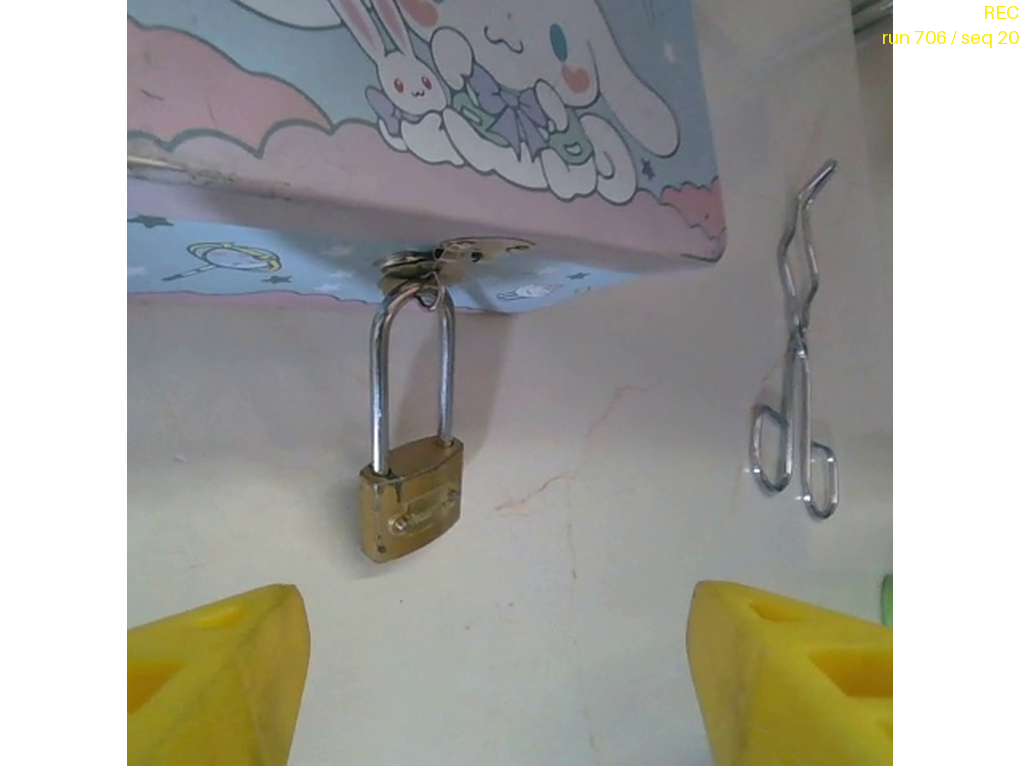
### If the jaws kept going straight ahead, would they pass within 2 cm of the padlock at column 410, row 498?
No.

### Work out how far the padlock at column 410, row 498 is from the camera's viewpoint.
Roughly 16.0 cm.

